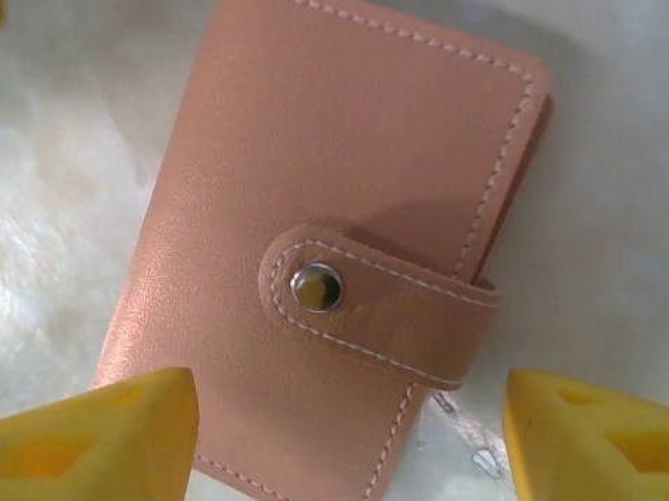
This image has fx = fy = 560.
Q: I need to know whether the holder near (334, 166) is less than 2.7cm from the hand's fingertips.
a) No b) Yes
A: a
